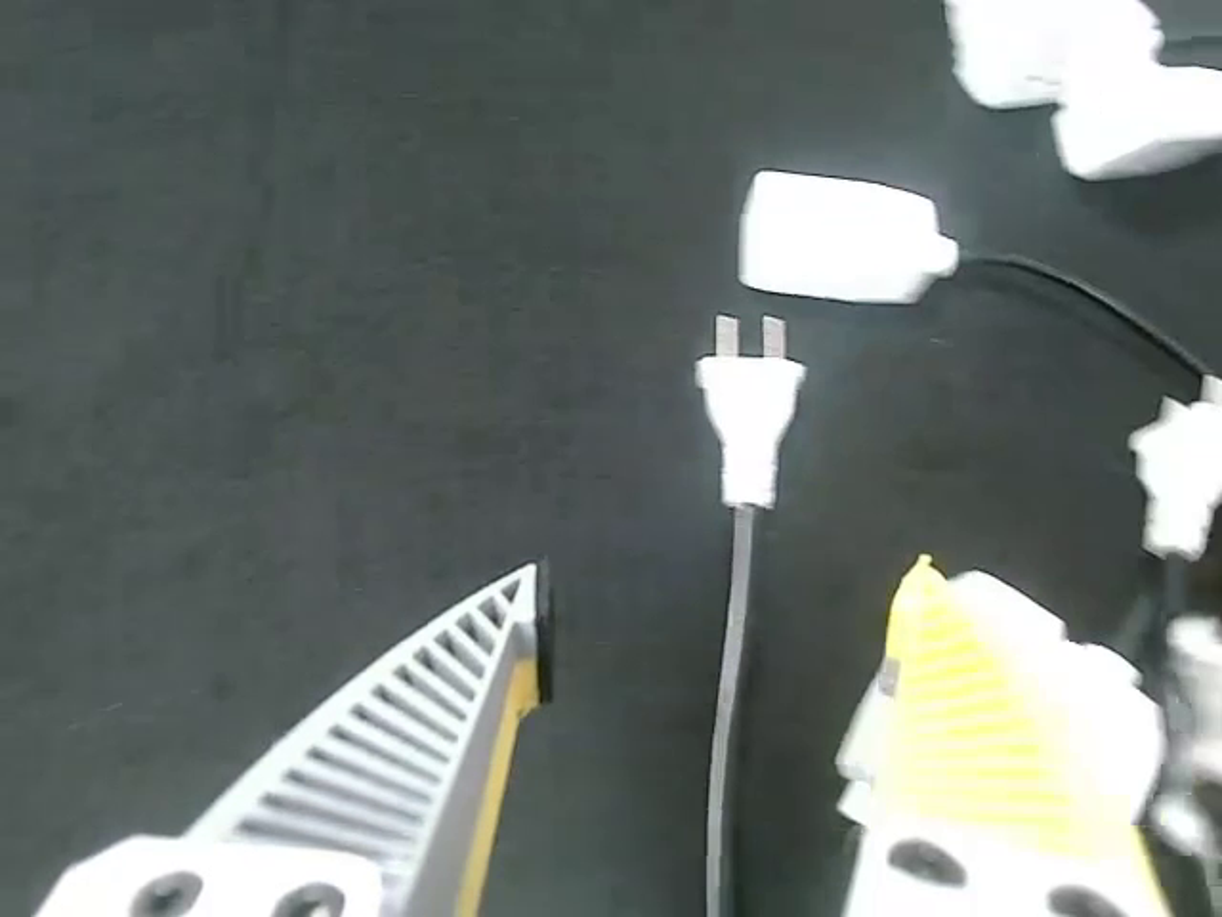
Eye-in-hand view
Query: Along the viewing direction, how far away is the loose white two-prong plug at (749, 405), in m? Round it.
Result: Roughly 0.22 metres from the viewpoint.
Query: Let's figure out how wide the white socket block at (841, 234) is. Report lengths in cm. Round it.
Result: Roughly 3 centimetres.
